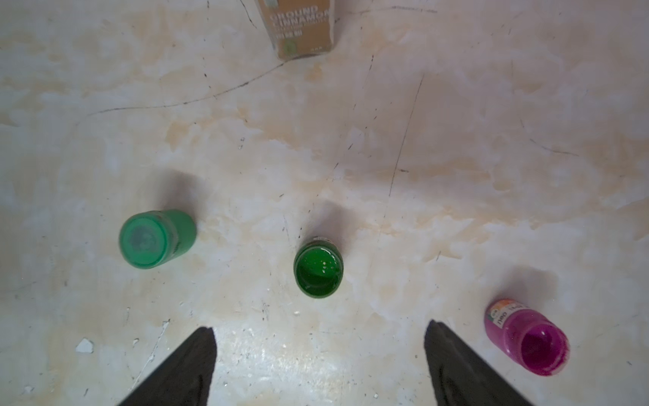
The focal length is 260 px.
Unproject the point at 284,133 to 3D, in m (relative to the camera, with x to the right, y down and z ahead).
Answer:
(-0.030, -0.049, 0.187)

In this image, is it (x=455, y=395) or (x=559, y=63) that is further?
(x=559, y=63)

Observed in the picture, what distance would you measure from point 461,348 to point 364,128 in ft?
0.463

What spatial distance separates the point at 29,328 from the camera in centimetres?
19.5

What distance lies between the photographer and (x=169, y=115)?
18.8 cm

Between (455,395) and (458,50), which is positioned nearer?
(455,395)

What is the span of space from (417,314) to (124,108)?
0.858 feet

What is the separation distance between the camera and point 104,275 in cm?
19.3

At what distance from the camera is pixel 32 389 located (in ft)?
0.645

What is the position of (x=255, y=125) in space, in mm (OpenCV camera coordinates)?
(-52, -54, 187)

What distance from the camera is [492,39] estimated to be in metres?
0.184

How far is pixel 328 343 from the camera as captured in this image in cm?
19.2

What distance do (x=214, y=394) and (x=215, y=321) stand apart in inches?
2.03

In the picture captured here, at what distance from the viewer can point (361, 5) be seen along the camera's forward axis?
0.601 feet

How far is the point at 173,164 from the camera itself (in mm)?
189

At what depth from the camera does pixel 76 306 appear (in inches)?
7.64

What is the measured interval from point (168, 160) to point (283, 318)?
0.141 meters

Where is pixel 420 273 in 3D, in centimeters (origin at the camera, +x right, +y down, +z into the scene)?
(7.0, 4.7, 19.0)

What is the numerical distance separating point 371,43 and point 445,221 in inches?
5.21

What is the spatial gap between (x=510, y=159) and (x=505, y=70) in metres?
0.059
